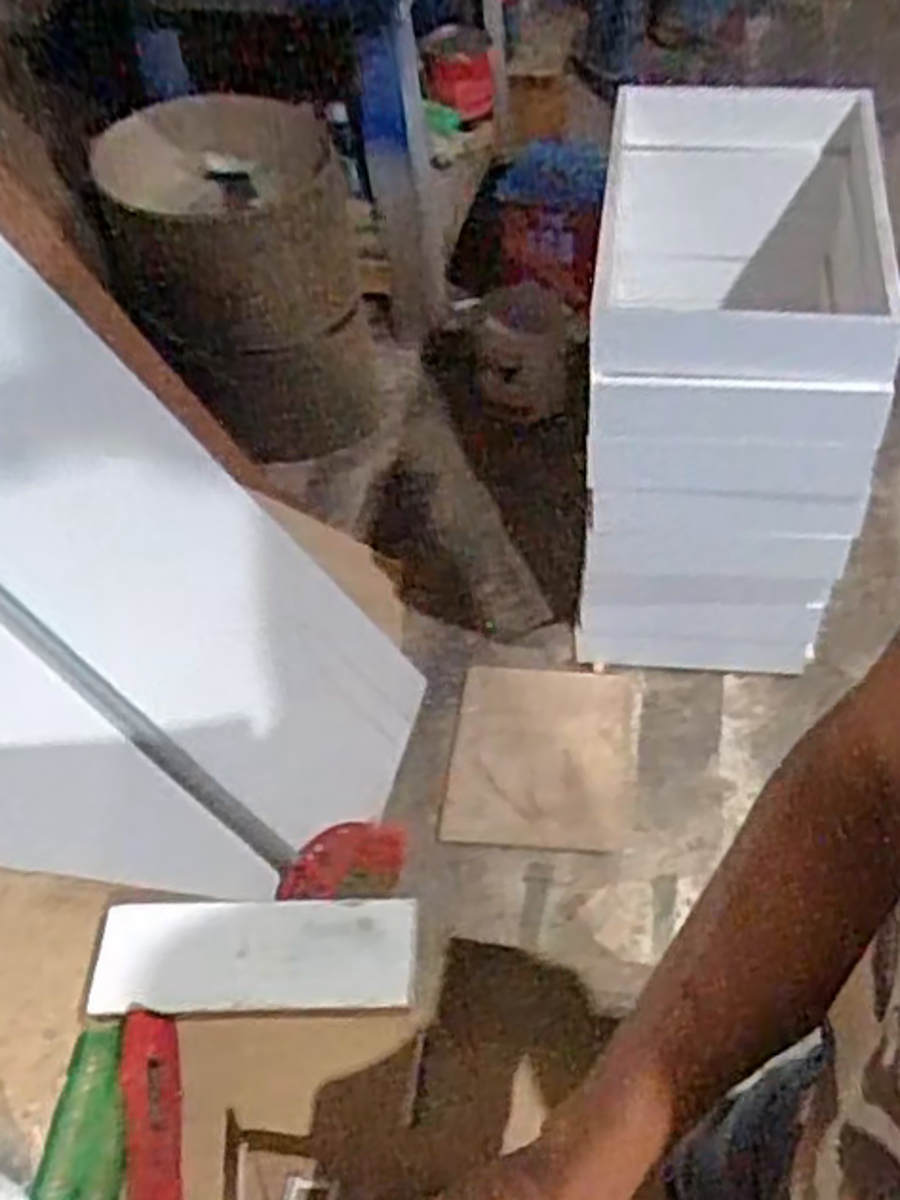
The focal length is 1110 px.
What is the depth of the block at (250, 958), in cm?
69.2
